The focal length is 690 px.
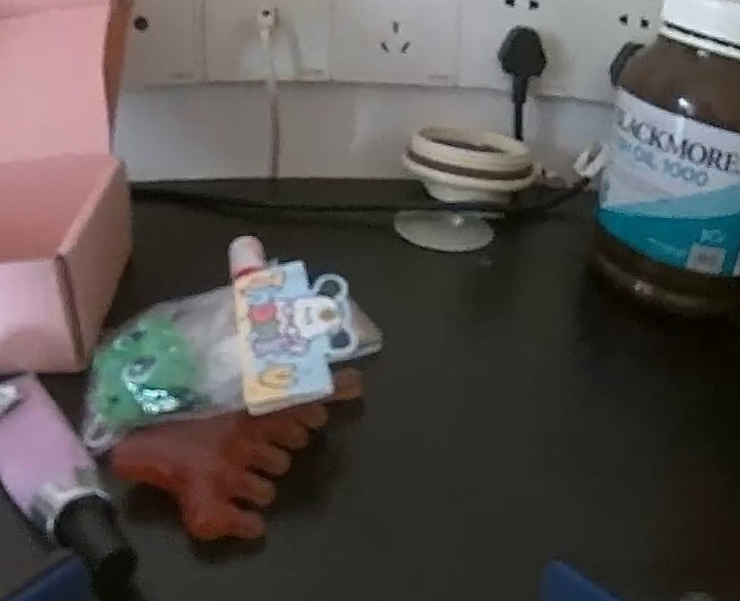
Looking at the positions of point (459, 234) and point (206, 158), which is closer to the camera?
point (459, 234)

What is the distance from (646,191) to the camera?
33.4 centimetres

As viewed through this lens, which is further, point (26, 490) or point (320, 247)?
point (320, 247)

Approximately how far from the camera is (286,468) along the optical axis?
9.65 inches

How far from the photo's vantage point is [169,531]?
0.216m

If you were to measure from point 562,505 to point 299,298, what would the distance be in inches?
4.98

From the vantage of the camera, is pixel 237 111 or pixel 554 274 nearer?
pixel 554 274

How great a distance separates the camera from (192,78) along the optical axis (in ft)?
1.497

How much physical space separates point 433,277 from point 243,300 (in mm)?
127

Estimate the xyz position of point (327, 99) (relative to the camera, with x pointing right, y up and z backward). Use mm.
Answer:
(-28, 141, -474)

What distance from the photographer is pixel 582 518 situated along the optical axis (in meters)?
0.233

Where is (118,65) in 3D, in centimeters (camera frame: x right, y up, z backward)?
(-14.0, 13.8, -36.7)

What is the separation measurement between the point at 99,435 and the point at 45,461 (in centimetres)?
3.0

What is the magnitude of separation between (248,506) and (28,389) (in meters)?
0.113

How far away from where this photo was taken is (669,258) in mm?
336

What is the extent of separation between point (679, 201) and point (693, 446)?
124mm

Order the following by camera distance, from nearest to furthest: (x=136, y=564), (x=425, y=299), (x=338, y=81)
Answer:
(x=136, y=564), (x=425, y=299), (x=338, y=81)

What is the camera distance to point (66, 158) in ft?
1.136

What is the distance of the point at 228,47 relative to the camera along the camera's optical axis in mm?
449

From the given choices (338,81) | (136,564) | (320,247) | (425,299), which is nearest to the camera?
(136,564)

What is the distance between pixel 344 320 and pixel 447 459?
0.065m

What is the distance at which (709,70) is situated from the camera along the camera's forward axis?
30.2 cm

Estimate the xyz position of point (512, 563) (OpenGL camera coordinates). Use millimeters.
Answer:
(48, -85, -214)
